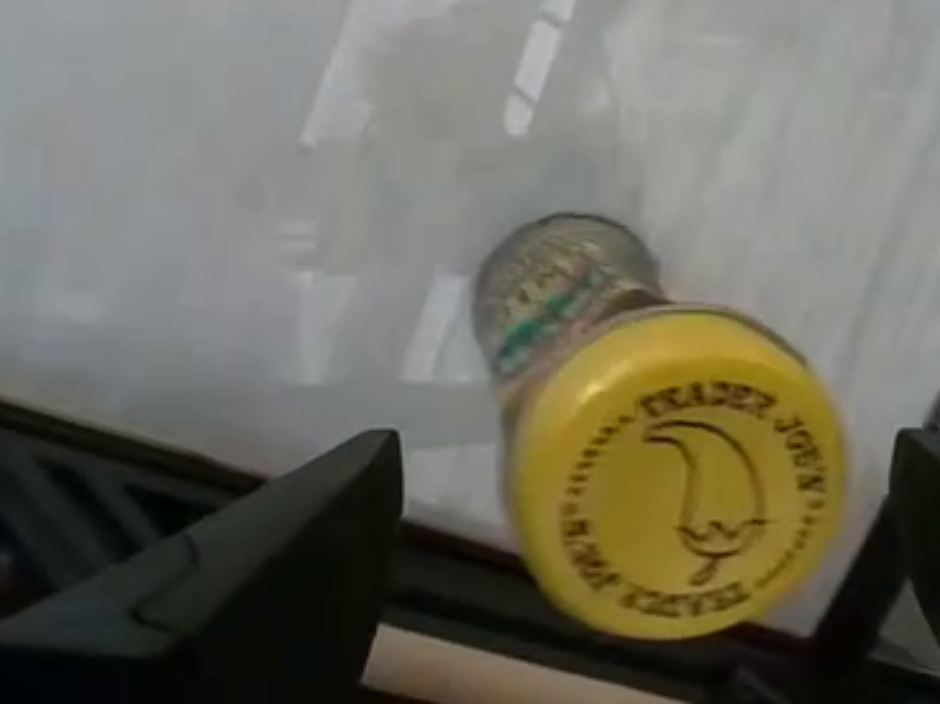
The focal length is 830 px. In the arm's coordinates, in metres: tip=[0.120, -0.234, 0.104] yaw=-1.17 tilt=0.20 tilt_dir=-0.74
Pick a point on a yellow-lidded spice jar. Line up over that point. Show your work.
Yellow-lidded spice jar: at (649, 436)
Spot straight below the gripper: (644, 452)
Error right in the picture ≈ 0.001 m
Error up in the picture ≈ 0.002 m
Picture right, in the arm's axes = (cos(yaw), sin(yaw)) = (cos(-1.17), sin(-1.17)) = (0.390, -0.921)
Picture up, in the arm's axes = (-sin(yaw), cos(yaw)) = (0.921, 0.390)
Move = error right × picture right + error up × picture up = 0.001 × (0.390, -0.921) + 0.002 × (0.921, 0.390) = (0.002, 0.000) m
New position = tip + move = (0.120, -0.234) + (0.002, 0.000) = (0.122, -0.234) m
Distance to move = √(0.002² + 0.000²) = 0.002 m
Lined up before the move (within 0.02 m)? 0.002 < 0.02, so yes
